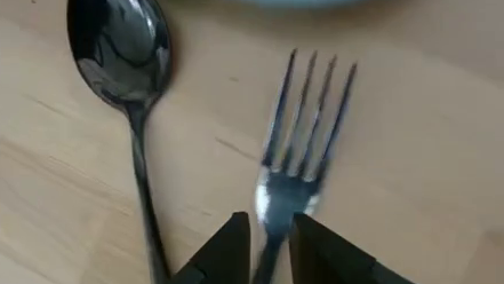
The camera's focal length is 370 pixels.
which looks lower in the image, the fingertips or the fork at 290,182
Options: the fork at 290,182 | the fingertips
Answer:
the fingertips
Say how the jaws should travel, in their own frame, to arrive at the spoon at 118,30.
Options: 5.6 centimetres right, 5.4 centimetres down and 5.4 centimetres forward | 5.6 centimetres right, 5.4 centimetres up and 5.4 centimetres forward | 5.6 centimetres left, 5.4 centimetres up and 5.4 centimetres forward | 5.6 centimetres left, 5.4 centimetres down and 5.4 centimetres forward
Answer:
5.6 centimetres left, 5.4 centimetres up and 5.4 centimetres forward
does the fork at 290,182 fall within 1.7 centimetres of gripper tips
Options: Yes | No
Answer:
No
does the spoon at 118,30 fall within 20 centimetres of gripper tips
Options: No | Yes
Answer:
Yes
